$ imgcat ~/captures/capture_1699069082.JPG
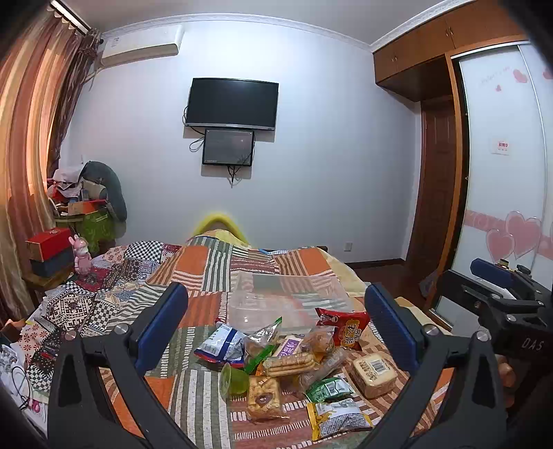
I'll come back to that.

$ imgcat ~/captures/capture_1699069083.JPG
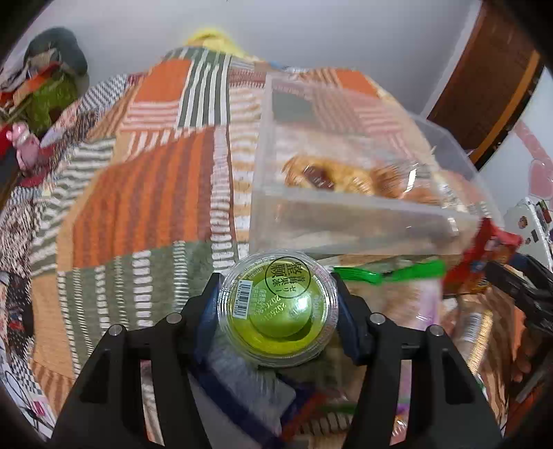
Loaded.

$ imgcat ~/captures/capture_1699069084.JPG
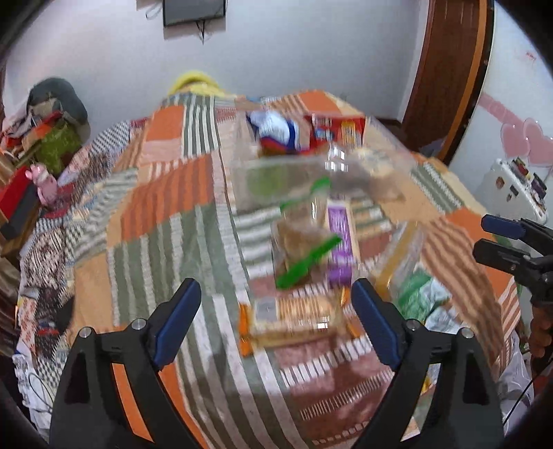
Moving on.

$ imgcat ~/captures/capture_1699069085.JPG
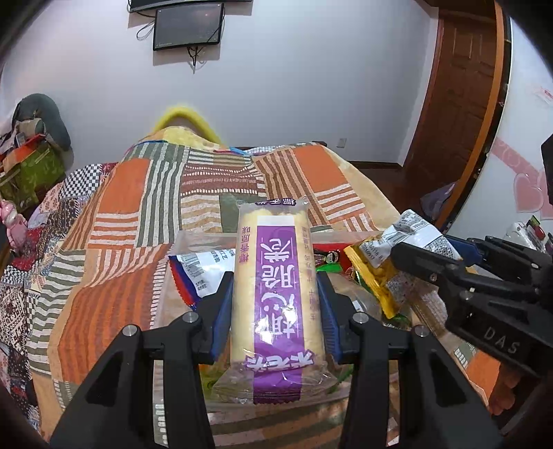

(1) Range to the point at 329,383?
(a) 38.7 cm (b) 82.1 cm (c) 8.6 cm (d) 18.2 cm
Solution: (c)
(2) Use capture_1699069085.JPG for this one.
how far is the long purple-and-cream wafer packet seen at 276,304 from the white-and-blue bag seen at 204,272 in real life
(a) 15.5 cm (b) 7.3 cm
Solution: (b)
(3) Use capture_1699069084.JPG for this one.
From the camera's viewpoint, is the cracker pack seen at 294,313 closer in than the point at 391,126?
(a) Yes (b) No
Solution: (a)
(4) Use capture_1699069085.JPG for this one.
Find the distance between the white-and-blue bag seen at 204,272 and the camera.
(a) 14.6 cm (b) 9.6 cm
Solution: (a)
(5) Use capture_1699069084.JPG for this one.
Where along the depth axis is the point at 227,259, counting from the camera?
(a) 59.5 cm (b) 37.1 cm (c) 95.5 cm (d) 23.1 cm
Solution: (d)
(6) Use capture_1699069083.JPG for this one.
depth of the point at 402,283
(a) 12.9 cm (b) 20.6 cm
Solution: (a)
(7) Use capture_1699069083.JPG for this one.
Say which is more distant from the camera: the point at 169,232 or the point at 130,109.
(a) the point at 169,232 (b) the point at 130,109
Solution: (b)
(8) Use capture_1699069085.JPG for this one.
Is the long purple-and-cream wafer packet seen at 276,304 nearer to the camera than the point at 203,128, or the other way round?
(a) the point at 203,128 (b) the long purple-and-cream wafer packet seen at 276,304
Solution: (b)
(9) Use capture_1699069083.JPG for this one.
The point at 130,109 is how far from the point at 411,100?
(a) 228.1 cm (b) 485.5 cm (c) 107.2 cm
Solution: (a)
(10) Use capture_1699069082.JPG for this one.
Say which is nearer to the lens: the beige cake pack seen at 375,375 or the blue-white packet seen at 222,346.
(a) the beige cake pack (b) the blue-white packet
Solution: (a)
